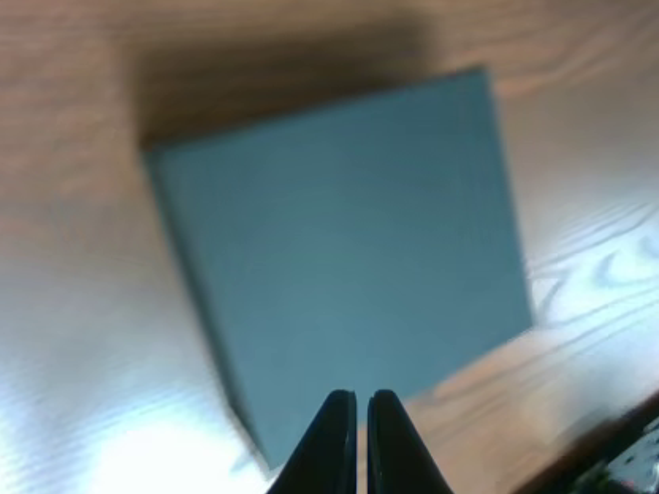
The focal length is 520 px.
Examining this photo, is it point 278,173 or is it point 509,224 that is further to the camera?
point 509,224

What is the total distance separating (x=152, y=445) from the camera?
1.112 feet

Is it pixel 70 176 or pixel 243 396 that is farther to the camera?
pixel 70 176

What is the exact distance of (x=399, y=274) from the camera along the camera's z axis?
300mm

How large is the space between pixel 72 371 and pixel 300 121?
199 mm

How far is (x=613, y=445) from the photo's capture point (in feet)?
1.782

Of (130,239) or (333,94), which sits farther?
(333,94)

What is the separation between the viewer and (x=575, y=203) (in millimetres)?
481

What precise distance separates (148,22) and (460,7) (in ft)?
0.768

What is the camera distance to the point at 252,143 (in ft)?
0.835

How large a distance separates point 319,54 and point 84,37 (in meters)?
0.143

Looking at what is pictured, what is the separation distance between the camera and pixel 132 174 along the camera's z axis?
0.310 m

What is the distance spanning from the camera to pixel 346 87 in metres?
0.361

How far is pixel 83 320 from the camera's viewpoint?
311mm

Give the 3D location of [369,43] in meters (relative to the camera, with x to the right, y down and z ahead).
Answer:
(0.029, -0.146, 0.364)

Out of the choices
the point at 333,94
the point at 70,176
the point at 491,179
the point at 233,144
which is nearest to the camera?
the point at 233,144

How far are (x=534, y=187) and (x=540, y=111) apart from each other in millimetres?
68

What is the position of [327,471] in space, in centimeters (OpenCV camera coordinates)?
(0.0, 2.8, 6.5)

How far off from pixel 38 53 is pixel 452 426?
410 millimetres

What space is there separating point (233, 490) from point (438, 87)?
30.3 centimetres

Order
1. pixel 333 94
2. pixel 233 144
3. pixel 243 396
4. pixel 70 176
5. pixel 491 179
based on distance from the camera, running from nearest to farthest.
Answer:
pixel 233 144, pixel 243 396, pixel 70 176, pixel 491 179, pixel 333 94

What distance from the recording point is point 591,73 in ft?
1.530

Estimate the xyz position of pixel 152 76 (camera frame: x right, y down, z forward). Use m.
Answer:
(-0.104, -0.101, 0.307)
